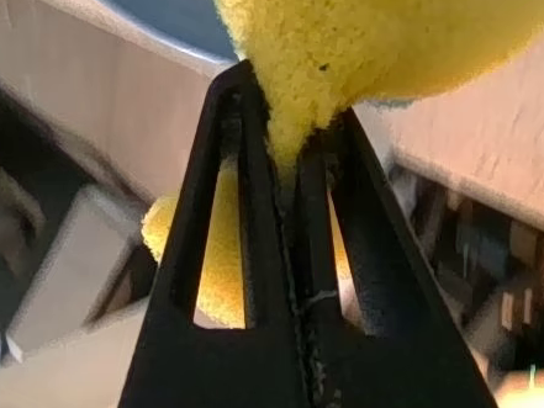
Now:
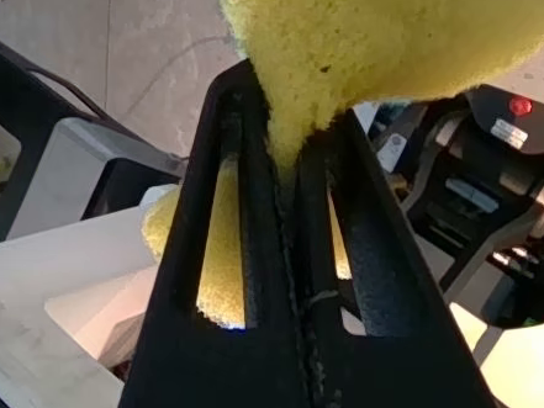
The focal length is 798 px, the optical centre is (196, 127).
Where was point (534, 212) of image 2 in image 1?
[540, 277]
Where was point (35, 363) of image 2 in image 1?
out of view
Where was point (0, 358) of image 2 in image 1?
out of view
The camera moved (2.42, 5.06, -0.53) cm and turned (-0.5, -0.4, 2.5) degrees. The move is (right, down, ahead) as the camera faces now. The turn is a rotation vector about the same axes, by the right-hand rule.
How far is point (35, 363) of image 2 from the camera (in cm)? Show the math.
Same point in image 1: out of view, so can't triangulate
Depth ≈ 31.0 cm
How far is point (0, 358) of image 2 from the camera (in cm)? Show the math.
Same point in image 1: out of view, so can't triangulate
Depth ≈ 30.4 cm
